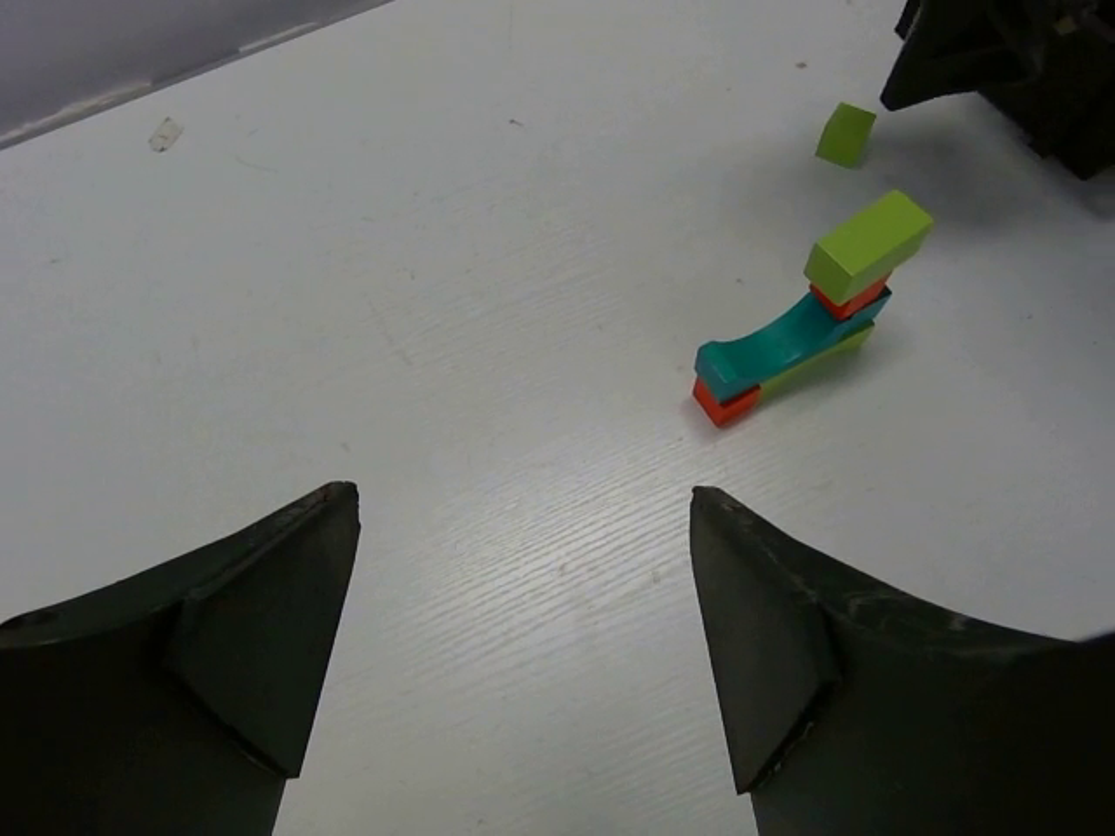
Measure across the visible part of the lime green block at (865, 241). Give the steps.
Real size ≈ 3.0 cm
Opposite edges: (850, 220), (887, 273)
Size in pixels = √((887 - 850)² + (273 - 220)²) = 65 px
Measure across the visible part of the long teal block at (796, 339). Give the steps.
Real size ≈ 2.6 cm
Opposite edges: (784, 314), (806, 358)
Size in pixels = √((806 - 784)² + (358 - 314)²) = 49 px
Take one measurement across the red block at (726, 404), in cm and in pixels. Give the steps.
Real size ≈ 2.9 cm
Opposite edges: (697, 401), (750, 408)
Size in pixels = √((750 - 697)² + (408 - 401)²) = 53 px
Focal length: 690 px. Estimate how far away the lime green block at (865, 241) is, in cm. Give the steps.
Depth = focal length × real size / size in pixels = 690 × 3.0 / 65 = 31.8 cm
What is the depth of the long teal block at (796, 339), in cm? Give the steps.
Depth = focal length × real size / size in pixels = 690 × 2.6 / 49 = 36.6 cm
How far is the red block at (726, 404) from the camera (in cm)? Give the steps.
Depth = focal length × real size / size in pixels = 690 × 2.9 / 53 = 37.8 cm
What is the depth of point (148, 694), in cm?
7.5
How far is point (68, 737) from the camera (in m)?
0.06
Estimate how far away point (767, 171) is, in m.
0.45
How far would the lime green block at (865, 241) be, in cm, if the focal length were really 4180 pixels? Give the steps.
Depth = focal length × real size / size in pixels = 4180 × 3.0 / 65 = 192.9 cm
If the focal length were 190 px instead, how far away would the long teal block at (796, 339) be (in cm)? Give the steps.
Depth = focal length × real size / size in pixels = 190 × 2.6 / 49 = 10.1 cm
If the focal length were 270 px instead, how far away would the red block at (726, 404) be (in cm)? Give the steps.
Depth = focal length × real size / size in pixels = 270 × 2.9 / 53 = 14.8 cm
